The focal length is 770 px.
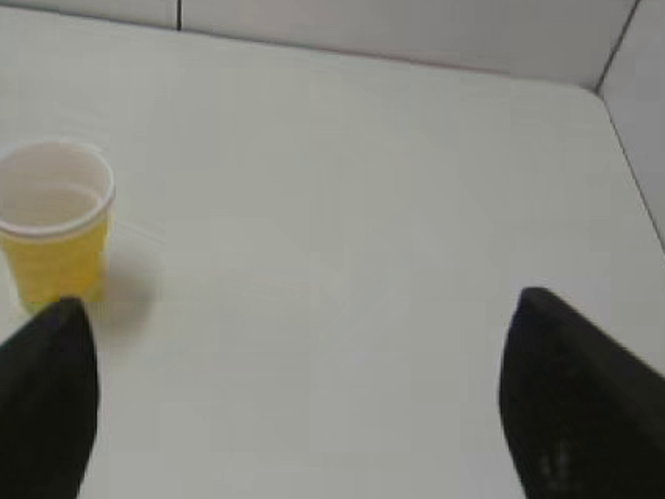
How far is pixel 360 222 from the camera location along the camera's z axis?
54.4 centimetres

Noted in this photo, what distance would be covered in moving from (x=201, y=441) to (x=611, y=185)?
375mm

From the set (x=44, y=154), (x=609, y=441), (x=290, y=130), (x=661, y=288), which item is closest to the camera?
(x=609, y=441)

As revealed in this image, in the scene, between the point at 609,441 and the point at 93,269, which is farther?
the point at 93,269

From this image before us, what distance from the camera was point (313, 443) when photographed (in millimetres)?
432

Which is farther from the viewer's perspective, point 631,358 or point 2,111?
point 2,111

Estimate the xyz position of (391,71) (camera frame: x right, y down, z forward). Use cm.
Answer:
(5.2, -15.7, 66.7)

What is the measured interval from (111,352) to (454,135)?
32.3 centimetres

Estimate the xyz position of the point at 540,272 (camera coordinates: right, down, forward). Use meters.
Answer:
(0.143, 0.016, 0.537)

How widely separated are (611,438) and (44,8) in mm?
682

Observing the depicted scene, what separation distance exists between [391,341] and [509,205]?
160mm

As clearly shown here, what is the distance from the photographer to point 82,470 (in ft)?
0.380

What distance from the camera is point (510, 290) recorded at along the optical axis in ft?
1.715

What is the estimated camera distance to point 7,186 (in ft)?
1.369

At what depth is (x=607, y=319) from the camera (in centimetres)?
51.8

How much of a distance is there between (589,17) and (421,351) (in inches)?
13.71

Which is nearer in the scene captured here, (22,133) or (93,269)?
(93,269)

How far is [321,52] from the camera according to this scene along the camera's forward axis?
67.0 cm

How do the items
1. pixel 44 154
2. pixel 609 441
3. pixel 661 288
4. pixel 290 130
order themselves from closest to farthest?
1. pixel 609 441
2. pixel 44 154
3. pixel 661 288
4. pixel 290 130

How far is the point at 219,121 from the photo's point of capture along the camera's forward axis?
1.948 feet

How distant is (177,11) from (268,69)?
9.9 cm

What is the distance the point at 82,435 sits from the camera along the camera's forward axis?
11.4 cm

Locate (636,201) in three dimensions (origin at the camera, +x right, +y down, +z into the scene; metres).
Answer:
(0.233, -0.038, 0.598)
